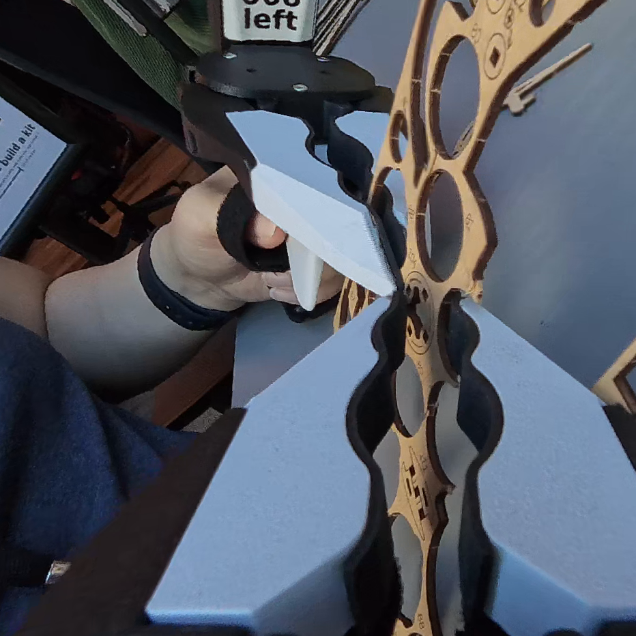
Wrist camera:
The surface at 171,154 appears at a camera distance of 380 centimetres.
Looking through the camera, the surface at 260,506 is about 8 centimetres away.
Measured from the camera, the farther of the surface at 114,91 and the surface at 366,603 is the surface at 114,91.
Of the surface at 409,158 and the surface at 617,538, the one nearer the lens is the surface at 617,538.
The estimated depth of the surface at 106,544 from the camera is 8 centimetres.
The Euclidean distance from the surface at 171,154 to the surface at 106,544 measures 395 centimetres.
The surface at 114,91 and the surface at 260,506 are 120 centimetres apart.
